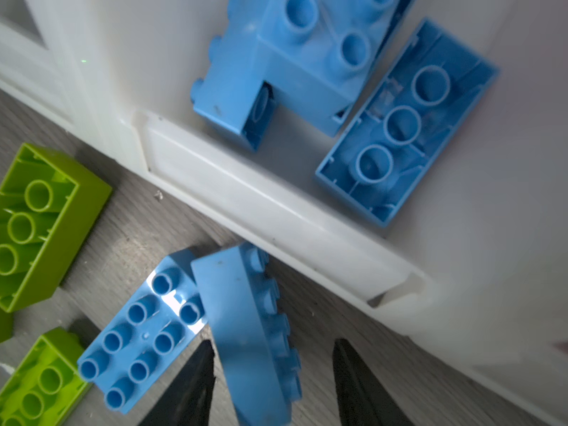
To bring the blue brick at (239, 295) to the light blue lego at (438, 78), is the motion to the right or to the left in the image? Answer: right
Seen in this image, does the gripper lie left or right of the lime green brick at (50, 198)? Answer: right
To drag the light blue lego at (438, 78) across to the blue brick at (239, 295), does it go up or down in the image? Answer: down
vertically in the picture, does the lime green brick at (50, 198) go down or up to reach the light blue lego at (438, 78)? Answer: up
